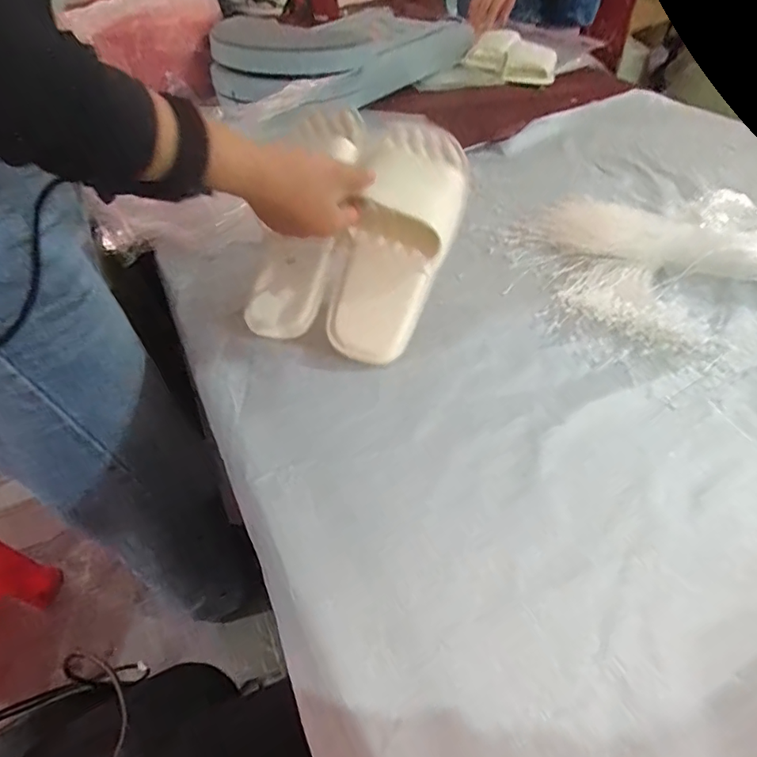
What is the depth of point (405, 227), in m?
0.434
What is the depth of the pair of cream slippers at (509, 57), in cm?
98.5
